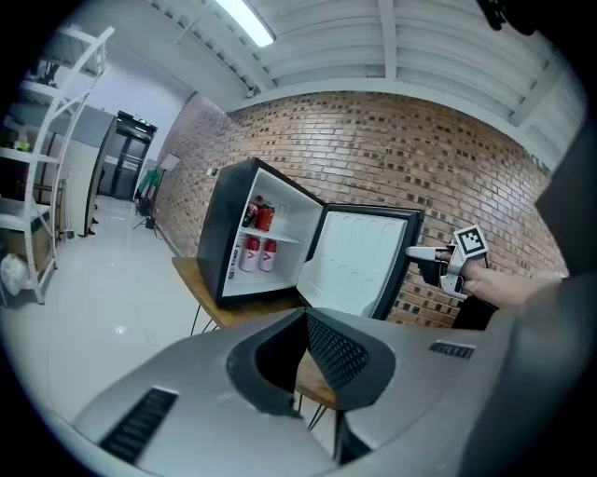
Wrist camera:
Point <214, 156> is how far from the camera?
~165.8 cm
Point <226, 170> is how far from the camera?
~51.9 cm
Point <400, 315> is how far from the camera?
~72.4 cm
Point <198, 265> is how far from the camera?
~57.8 cm
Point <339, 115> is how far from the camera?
~99.7 cm
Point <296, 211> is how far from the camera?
~76.9 cm
